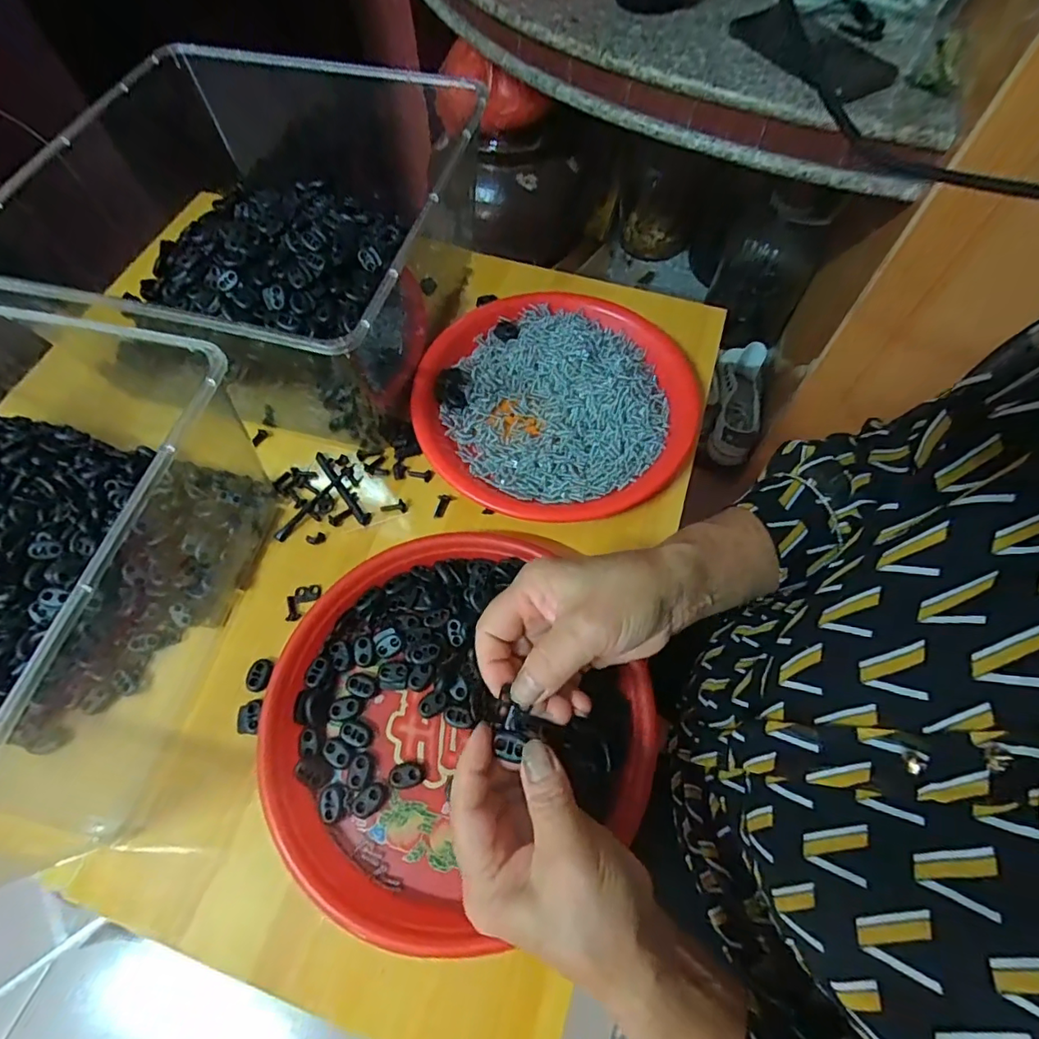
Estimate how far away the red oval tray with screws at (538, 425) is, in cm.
44.4
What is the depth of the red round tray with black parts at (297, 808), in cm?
34.3
